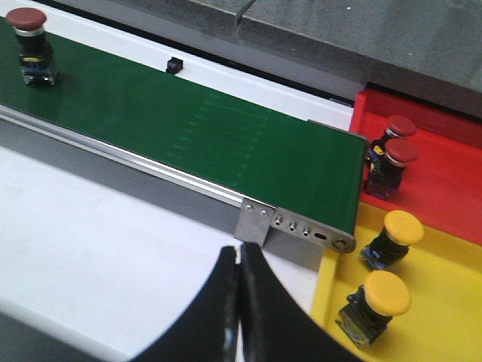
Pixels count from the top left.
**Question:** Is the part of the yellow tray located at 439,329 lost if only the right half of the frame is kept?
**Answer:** no

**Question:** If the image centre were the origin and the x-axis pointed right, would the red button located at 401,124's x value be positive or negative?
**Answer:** positive

